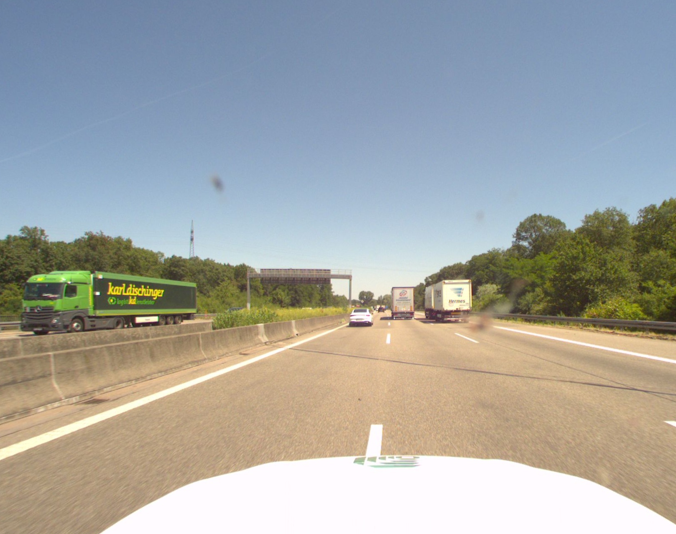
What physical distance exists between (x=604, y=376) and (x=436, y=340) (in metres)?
9.52

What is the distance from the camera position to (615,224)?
2769 inches

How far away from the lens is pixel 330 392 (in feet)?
23.1

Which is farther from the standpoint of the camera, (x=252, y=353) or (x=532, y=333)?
(x=532, y=333)

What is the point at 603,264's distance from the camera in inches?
1232

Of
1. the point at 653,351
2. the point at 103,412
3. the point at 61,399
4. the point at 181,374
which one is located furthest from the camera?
the point at 653,351

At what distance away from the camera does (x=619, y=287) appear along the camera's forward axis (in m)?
32.9

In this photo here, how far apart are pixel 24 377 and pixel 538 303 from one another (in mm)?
40835

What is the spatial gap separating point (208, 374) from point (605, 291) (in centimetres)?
3153

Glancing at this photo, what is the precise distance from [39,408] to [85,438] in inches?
80.9

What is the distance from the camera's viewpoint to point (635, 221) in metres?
72.7

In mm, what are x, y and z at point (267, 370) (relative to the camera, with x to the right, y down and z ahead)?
(-1678, 2519, 9981)

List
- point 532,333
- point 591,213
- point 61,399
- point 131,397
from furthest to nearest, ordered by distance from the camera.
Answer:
point 591,213
point 532,333
point 131,397
point 61,399

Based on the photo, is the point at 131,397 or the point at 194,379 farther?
the point at 194,379

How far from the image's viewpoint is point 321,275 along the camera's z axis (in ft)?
250

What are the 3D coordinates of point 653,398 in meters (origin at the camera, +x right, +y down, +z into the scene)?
(4.88, 2.01, 5.65)

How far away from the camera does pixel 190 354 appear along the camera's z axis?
36.6 feet

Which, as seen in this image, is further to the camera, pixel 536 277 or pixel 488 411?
pixel 536 277

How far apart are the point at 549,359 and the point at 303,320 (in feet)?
56.9

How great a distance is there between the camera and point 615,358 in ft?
33.2

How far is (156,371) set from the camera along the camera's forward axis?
9.42 m

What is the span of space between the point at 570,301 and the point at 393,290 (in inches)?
740

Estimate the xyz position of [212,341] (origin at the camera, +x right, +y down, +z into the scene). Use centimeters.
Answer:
(-376, 225, 1262)
